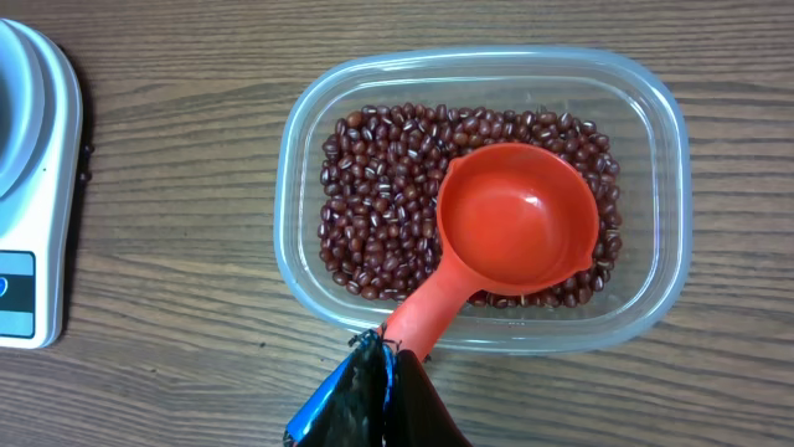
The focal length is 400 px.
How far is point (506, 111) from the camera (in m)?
0.191
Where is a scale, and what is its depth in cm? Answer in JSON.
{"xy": [40, 87], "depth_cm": 25.3}
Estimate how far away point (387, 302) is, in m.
0.183
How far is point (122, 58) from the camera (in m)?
0.285
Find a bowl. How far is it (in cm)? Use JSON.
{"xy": [588, 82], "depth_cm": 16.1}
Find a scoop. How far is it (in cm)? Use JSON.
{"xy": [516, 211], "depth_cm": 16.0}
